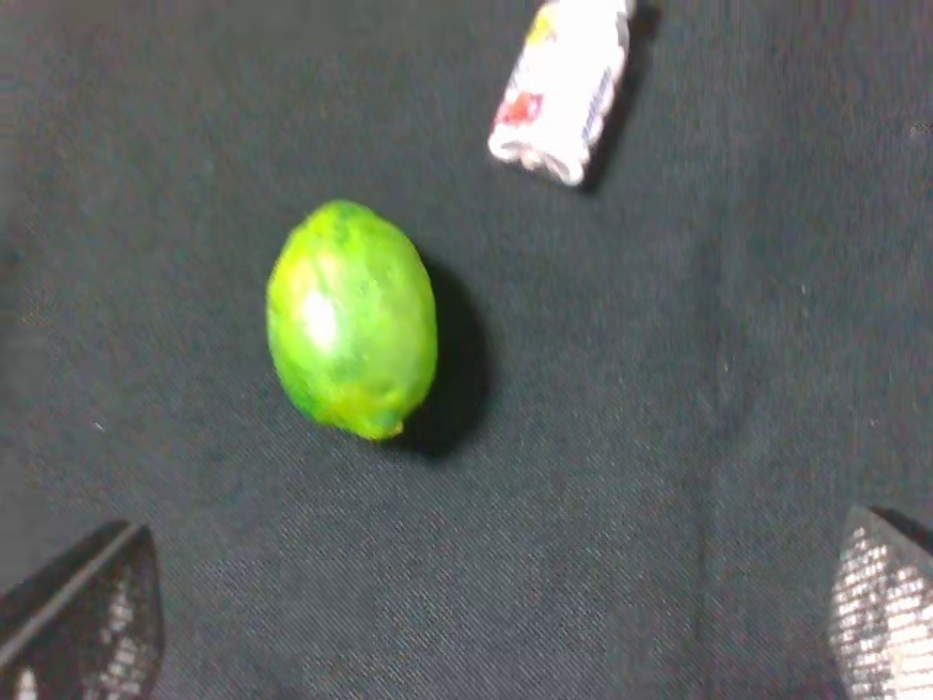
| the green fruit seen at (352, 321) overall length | 8.6 centimeters |
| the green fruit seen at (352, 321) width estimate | 6.1 centimeters |
